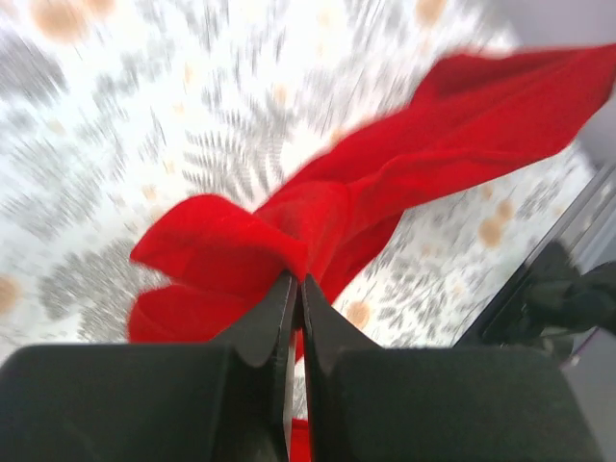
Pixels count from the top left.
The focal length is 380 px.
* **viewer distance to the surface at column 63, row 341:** 31.6 cm
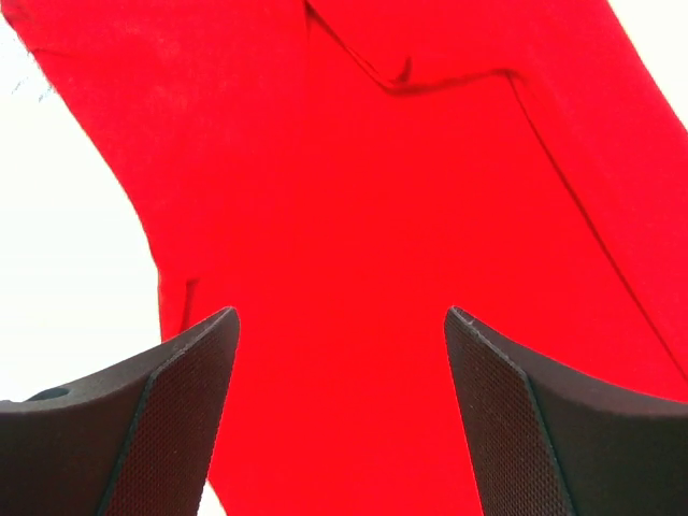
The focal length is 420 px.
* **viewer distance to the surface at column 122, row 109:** 26.6 cm
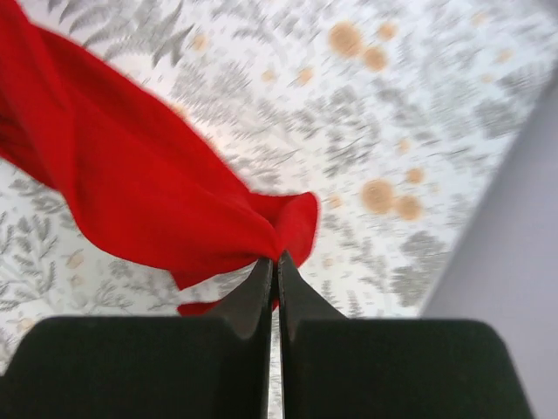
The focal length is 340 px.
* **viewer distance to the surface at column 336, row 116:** 38.0 cm
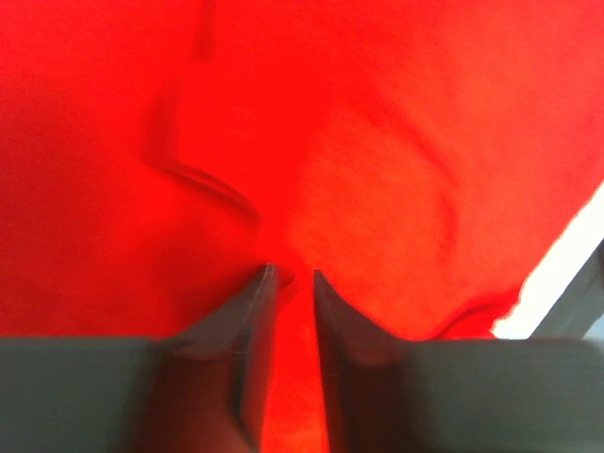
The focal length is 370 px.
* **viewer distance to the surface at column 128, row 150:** 11.1 cm
